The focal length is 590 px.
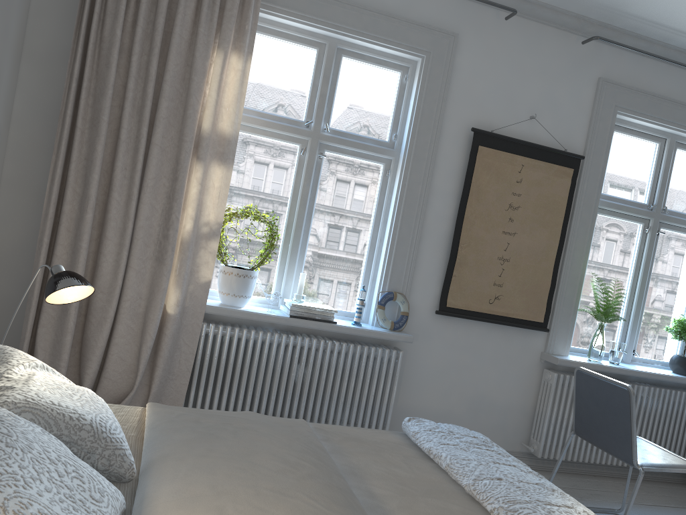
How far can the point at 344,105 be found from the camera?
3504 mm

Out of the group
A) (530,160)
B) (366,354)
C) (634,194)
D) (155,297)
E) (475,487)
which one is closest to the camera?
(475,487)

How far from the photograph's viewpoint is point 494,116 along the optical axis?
142 inches

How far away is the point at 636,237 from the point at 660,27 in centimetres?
135

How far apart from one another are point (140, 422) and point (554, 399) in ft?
9.07

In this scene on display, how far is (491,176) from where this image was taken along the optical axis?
141 inches

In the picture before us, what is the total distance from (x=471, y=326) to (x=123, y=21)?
2560 mm

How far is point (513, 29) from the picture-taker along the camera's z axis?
3600 mm

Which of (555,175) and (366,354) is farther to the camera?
(555,175)

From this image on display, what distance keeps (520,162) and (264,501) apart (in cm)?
292

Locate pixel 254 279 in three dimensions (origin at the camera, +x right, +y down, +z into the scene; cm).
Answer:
(-49, 6, 325)

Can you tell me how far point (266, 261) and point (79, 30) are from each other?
1457 mm

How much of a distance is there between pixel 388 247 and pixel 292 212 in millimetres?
599

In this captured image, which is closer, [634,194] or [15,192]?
[15,192]

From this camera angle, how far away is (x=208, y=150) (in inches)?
117

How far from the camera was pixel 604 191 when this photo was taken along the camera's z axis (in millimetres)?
3994

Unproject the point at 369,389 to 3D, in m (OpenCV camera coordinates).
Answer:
(0.15, 0.70, 3.44)

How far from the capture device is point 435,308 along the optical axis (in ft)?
11.9

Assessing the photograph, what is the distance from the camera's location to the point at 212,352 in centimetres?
330

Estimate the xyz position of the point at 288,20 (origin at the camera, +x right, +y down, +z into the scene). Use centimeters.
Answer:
(-30, -136, 327)

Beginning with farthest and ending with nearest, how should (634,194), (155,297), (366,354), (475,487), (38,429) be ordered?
(634,194)
(366,354)
(155,297)
(475,487)
(38,429)

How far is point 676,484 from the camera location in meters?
4.08
